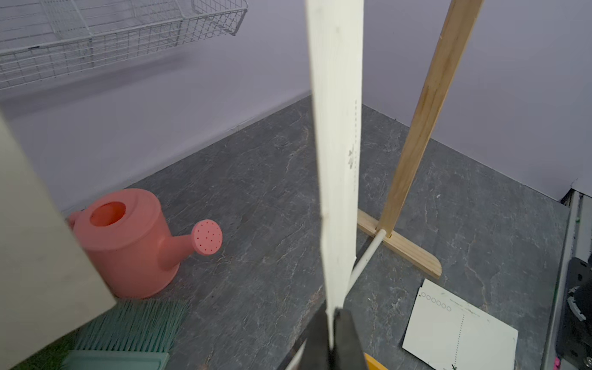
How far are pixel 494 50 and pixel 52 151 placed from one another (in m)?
0.867

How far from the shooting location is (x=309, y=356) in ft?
0.254

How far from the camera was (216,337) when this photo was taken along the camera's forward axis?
0.413 metres

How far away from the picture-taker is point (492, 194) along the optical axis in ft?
1.982

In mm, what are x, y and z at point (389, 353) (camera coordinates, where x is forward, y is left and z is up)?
(398, -129, -213)

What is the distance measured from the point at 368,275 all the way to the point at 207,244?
0.839ft

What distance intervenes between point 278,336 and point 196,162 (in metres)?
0.382

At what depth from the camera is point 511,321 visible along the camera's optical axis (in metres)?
0.426

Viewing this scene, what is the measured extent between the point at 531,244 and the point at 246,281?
0.526 m

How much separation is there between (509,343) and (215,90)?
0.692m

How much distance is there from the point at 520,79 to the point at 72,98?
2.817 ft

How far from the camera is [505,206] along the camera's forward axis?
1.908 feet

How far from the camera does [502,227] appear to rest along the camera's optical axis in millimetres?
544

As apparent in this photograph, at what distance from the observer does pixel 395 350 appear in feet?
1.315

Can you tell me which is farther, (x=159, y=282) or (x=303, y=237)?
(x=303, y=237)

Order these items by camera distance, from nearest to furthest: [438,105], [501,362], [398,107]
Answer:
1. [438,105]
2. [501,362]
3. [398,107]

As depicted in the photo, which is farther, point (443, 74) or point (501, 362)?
point (501, 362)

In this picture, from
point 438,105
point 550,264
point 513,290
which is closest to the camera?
point 438,105

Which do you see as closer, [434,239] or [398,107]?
[434,239]

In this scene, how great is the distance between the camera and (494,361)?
38.7 cm

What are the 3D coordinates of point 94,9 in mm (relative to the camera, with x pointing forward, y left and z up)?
(446, 296, 245)

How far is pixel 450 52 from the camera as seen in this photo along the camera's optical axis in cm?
27.6

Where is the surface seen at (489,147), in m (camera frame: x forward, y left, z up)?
(0.690, -0.497, 0.091)
